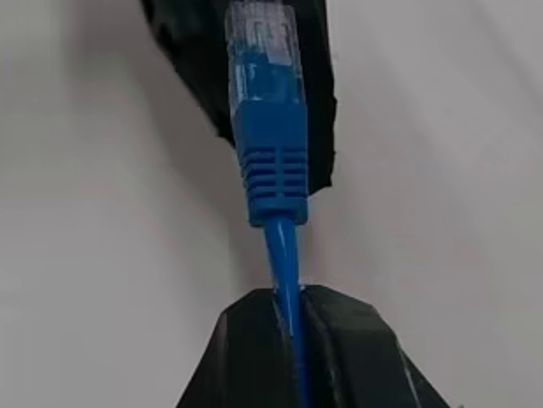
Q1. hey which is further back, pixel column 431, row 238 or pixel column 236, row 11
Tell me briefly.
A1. The more distant is pixel column 431, row 238.

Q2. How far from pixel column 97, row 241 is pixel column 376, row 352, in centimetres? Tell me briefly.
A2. Around 10.2 cm, point to point.

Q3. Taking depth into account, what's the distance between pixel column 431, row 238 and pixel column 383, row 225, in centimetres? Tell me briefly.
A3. I get 1.3 cm.

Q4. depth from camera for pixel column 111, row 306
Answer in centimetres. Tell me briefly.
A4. Around 15.3 cm.

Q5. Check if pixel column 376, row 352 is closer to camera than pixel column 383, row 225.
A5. Yes

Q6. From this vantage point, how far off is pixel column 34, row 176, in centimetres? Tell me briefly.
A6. It's about 17.0 cm away.

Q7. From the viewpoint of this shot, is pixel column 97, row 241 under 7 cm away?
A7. No

